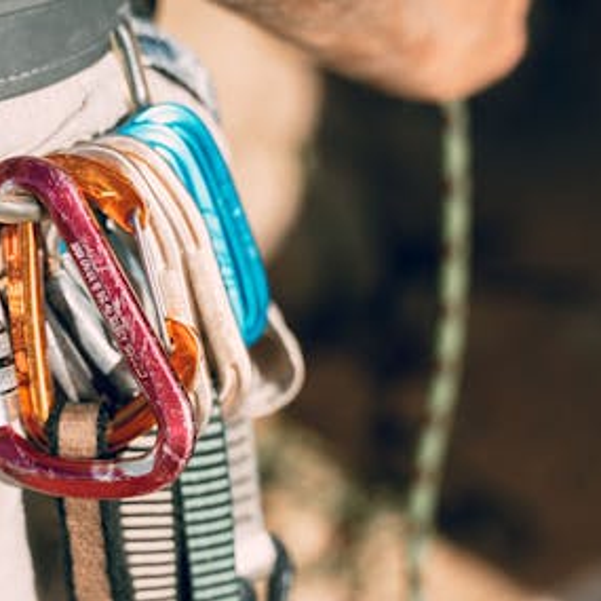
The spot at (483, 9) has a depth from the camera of 29.9 in.
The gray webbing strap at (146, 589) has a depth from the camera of 26.7 in.
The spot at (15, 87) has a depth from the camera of 25.2 in.
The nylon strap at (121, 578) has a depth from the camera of 26.4 in.
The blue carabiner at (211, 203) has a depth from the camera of 26.7 in.
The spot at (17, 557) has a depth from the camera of 26.6 in.
